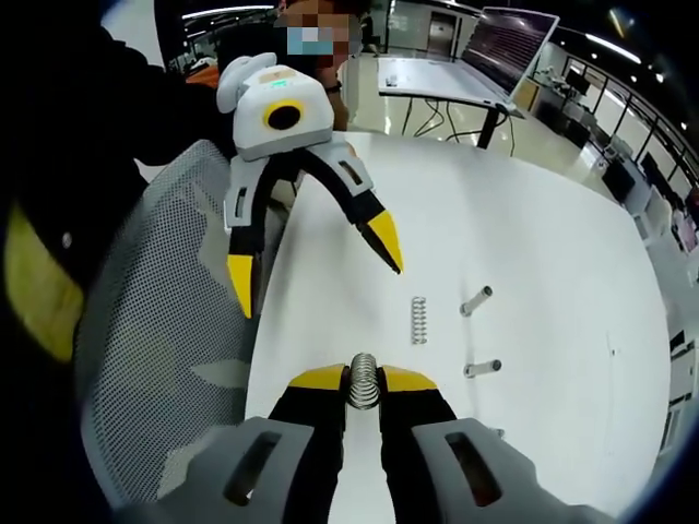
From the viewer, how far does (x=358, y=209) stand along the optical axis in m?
0.174

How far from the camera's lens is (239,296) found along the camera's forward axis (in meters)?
0.154

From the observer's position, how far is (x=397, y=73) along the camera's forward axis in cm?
35.5

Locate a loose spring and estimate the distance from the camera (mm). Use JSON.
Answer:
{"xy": [416, 321], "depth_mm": 249}

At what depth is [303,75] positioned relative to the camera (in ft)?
0.369

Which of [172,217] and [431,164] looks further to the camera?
[431,164]

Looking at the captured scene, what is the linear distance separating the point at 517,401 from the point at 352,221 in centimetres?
27.7

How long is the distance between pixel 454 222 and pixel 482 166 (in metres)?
0.202

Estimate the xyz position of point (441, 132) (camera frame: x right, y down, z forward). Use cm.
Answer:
(75.7, -120.7, 173.4)

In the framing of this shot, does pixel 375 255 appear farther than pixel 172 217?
Yes

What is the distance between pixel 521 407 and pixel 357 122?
230.5cm

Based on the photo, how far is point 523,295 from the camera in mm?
261

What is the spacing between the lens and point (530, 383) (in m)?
0.200

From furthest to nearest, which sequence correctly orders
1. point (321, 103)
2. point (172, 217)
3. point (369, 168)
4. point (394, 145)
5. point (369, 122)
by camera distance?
point (369, 122)
point (394, 145)
point (369, 168)
point (172, 217)
point (321, 103)

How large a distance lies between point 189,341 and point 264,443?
8.02 inches

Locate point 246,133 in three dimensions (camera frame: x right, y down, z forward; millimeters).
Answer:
(-77, -92, 128)

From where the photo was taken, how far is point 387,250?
0.176 meters

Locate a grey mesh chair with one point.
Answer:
(165, 326)

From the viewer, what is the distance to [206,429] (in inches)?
6.80
